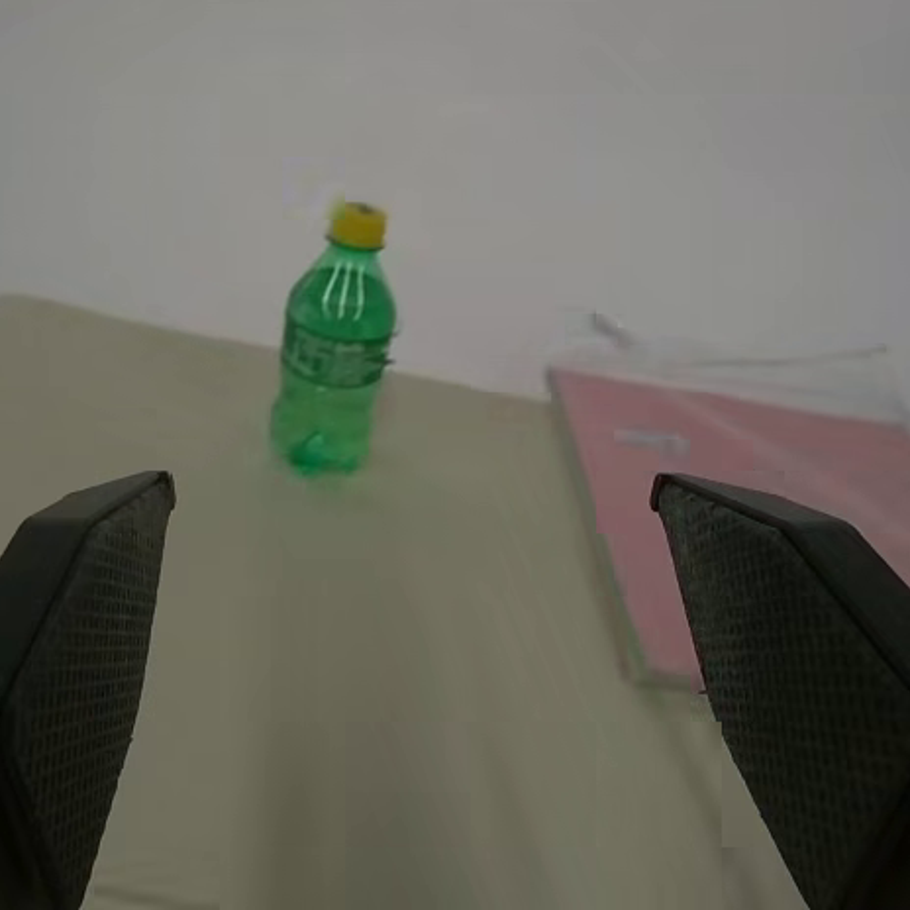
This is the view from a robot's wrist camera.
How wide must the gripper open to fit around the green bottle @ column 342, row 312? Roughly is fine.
58mm.
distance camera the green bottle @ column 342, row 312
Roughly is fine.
414mm.
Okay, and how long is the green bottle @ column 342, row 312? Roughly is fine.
156mm.
